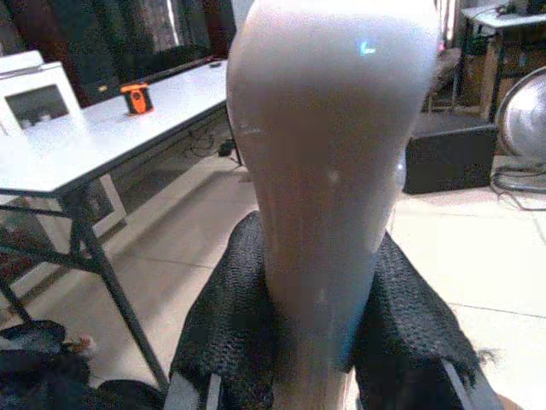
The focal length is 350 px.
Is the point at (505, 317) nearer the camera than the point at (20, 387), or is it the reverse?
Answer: Should be the point at (20, 387).
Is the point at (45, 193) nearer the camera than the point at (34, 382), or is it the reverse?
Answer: That would be the point at (45, 193).
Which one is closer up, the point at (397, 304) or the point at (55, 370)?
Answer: The point at (397, 304) is closest.
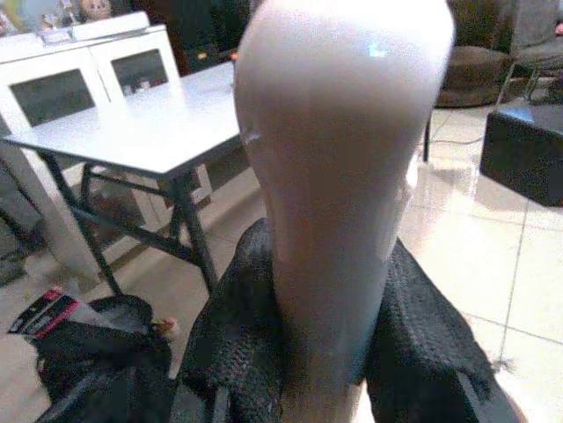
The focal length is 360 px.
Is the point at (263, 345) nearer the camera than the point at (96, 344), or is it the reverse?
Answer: Should be the point at (263, 345).
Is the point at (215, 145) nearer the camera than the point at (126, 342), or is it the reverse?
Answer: That would be the point at (215, 145).
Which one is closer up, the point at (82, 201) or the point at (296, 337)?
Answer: The point at (296, 337) is closest.
